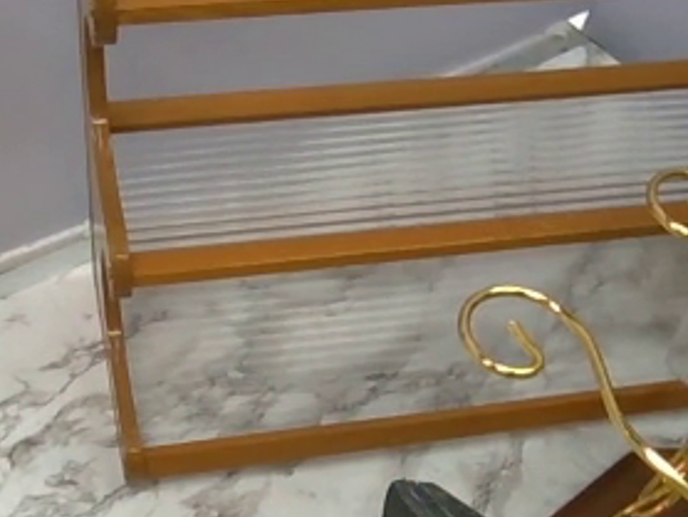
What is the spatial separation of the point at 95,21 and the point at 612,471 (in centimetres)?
43.9

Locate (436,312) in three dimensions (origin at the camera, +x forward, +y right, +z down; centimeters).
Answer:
(73.8, 6.7, 4.2)

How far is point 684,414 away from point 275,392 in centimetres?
28.7

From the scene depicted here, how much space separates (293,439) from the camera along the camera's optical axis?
61.6 centimetres

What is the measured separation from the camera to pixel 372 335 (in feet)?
2.341

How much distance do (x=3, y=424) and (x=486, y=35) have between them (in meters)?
0.581

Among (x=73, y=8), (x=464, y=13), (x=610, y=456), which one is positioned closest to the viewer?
(x=73, y=8)

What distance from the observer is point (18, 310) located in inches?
26.71

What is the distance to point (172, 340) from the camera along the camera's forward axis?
0.682 metres

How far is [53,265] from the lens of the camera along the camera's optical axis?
2.341ft

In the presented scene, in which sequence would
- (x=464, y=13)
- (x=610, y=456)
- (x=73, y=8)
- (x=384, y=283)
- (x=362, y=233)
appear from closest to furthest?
1. (x=362, y=233)
2. (x=73, y=8)
3. (x=610, y=456)
4. (x=384, y=283)
5. (x=464, y=13)

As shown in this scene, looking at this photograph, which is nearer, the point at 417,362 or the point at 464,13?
the point at 417,362

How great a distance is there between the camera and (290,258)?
1.762 feet

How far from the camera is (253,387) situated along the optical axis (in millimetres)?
666

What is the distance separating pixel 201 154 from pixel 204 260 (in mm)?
101

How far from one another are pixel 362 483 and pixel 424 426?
55 mm

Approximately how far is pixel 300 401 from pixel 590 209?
22.2 cm

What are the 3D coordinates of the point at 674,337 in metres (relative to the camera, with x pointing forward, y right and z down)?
(0.752, 0.240, 0.061)

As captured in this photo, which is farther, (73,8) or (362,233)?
(73,8)

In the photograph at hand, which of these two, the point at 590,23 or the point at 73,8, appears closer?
the point at 73,8

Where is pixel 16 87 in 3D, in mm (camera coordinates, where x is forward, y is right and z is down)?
(632, -216, -113)

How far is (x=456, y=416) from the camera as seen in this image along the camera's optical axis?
64.8cm

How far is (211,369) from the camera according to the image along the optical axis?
2.197ft
